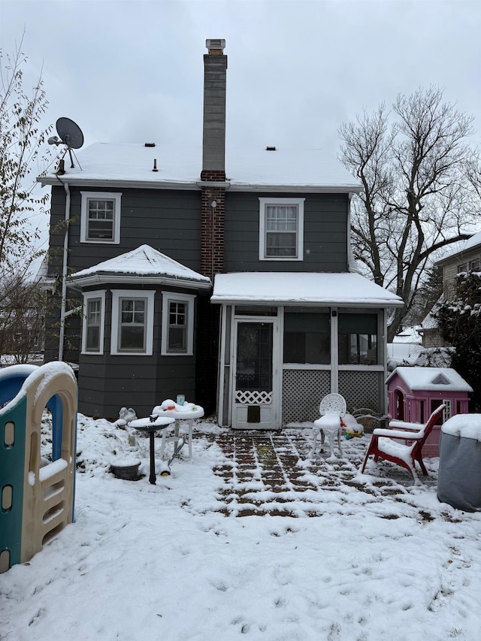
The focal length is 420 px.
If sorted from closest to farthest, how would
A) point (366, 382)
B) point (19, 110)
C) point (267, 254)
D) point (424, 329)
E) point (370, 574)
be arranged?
point (370, 574)
point (19, 110)
point (366, 382)
point (267, 254)
point (424, 329)

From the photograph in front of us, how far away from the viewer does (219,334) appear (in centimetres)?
995

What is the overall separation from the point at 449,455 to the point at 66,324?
8359mm

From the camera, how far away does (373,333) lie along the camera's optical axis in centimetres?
908

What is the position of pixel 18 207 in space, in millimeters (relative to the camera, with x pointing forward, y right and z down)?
(5508, -2912, -1488)

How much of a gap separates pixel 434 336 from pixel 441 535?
1463 cm

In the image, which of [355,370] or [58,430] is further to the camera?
[355,370]

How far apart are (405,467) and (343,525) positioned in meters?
1.70

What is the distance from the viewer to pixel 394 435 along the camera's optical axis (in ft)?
18.6

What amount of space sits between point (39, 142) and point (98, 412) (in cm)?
530

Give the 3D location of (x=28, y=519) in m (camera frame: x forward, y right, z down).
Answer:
(3.13, -1.58, 1.49)

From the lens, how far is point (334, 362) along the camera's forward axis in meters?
8.84

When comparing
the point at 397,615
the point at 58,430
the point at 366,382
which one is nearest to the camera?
the point at 397,615

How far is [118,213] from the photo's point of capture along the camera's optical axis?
34.3ft

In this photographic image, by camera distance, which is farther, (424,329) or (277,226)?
(424,329)

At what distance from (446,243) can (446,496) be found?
18.6 m

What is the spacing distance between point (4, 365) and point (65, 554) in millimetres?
6591

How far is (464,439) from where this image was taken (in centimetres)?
458

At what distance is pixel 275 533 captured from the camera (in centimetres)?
389

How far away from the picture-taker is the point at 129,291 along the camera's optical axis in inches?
350

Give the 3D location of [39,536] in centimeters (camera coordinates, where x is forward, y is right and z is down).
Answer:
(326, -156, 168)

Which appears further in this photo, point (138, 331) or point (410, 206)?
point (410, 206)

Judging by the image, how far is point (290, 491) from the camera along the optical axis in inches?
196
